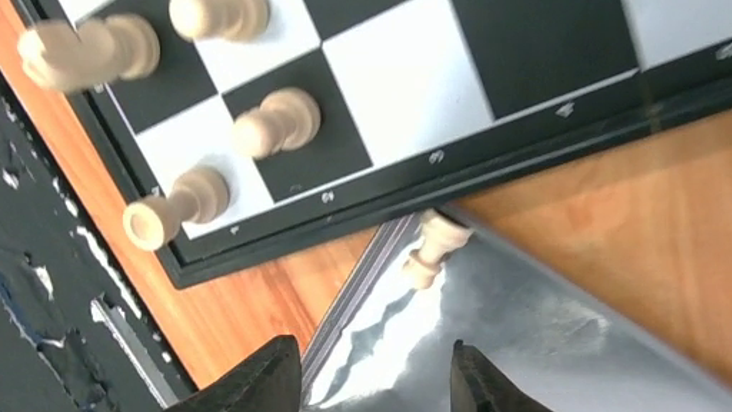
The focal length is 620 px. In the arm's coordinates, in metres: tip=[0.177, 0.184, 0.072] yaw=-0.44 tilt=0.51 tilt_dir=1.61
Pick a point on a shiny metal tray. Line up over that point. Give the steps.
Shiny metal tray: pixel (569, 348)
Where the gripper would land: (420, 271)
Offset right in the image ≈ 0.048 m
Offset up in the image ≈ -0.027 m
Image right, in the arm's axes = (cos(yaw), sin(yaw)) = (cos(-0.44), sin(-0.44)) = (0.905, -0.426)
Image up, in the arm's axes = (-sin(yaw), cos(yaw)) = (0.426, 0.905)
Move = offset right × image right + offset up × image up = 0.048 × (0.905, -0.426) + (-0.027) × (0.426, 0.905) = (0.032, -0.045) m
New position = tip + move = (0.177, 0.184) + (0.032, -0.045) = (0.209, 0.139) m
Distance to move = √(0.032² + (-0.045)²) = 0.055 m
Lined up before the move (within 0.02 m)? 0.055 ≥ 0.02, so no
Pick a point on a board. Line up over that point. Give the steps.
Board: pixel (489, 55)
Where the gripper would land: (420, 271)
Offset right in the image ≈ 0.020 m
Offset up in the image ≈ 0.066 m
Image right, in the arm's axes = (cos(yaw), sin(yaw)) = (cos(-0.44), sin(-0.44)) = (0.905, -0.426)
Image up, in the arm's axes = (-sin(yaw), cos(yaw)) = (0.426, 0.905)
Move = offset right × image right + offset up × image up = 0.020 × (0.905, -0.426) + 0.066 × (0.426, 0.905) = (0.046, 0.051) m
New position = tip + move = (0.177, 0.184) + (0.046, 0.051) = (0.223, 0.235) m
Distance to move = √(0.046² + 0.051²) = 0.069 m
Lined up before the move (within 0.02 m)? 0.069 ≥ 0.02, so no
